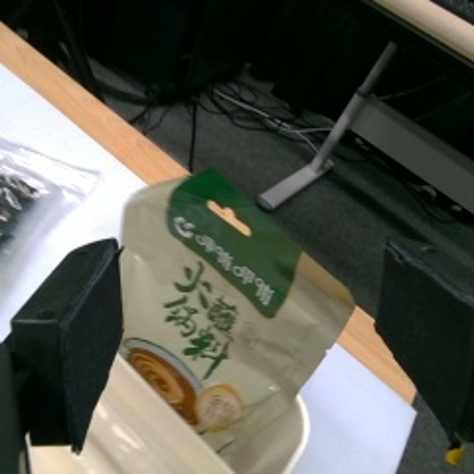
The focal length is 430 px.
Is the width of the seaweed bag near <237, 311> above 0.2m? no
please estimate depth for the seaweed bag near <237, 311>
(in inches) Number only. 8.1
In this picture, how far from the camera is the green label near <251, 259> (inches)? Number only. 7.4
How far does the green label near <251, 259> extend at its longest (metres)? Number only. 0.069
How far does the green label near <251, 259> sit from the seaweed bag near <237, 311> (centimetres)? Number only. 3.2
